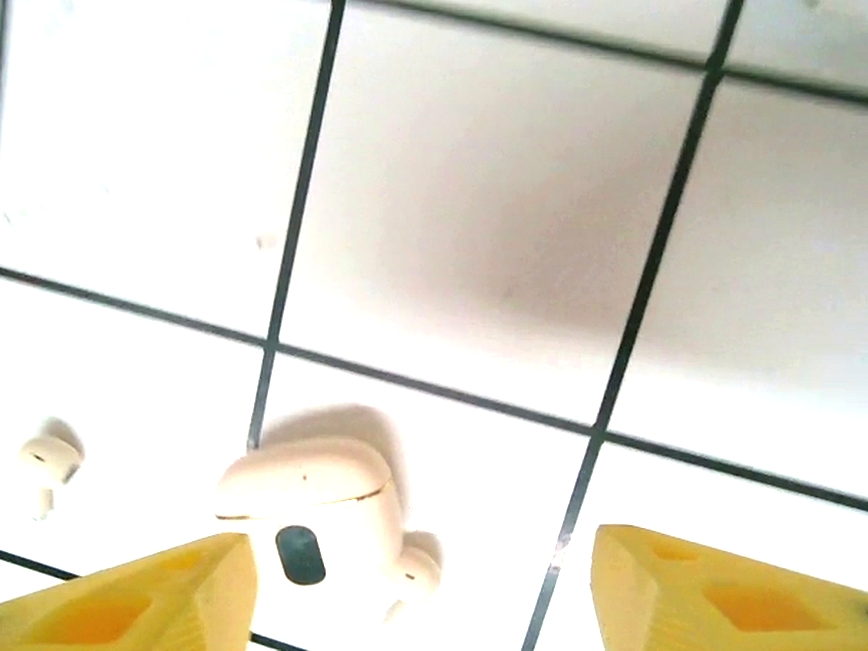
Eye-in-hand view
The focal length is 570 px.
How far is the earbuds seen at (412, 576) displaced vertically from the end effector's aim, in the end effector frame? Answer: 6.3 centimeters down
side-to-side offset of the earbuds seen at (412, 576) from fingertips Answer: 0.1 centimeters left
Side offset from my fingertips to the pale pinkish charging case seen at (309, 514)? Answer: 2.9 centimeters left
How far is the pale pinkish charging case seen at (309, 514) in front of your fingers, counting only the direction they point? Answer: 5.0 centimeters
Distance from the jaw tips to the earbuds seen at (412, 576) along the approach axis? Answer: 5.2 centimeters
